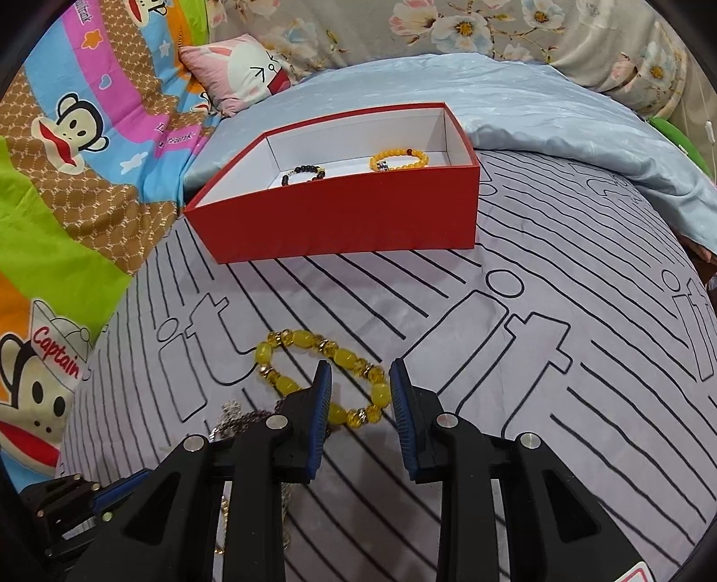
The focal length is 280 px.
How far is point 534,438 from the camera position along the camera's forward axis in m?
0.065

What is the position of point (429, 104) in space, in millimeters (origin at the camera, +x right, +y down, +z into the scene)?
(78, -221, 246)

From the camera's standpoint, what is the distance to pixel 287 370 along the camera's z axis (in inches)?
6.25

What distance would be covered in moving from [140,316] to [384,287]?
0.811 feet

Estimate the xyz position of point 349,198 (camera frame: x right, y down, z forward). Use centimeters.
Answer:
(-0.7, -6.5, 16.8)

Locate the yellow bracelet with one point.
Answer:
[286, 385]

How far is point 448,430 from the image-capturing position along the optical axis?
0.233 ft

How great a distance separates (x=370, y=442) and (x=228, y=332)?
0.127 m

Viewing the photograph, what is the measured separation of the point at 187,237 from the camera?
293mm

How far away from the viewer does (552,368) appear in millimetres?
123

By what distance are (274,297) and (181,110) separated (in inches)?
29.55

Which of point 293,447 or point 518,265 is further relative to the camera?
point 518,265

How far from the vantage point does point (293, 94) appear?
621 mm

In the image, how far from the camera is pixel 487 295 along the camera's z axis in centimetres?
16.0

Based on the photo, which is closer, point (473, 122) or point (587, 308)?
point (587, 308)

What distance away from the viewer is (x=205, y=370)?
0.170 metres

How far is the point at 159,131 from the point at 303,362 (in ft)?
2.052

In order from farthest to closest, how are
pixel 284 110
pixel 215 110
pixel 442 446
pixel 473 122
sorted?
pixel 215 110
pixel 284 110
pixel 473 122
pixel 442 446
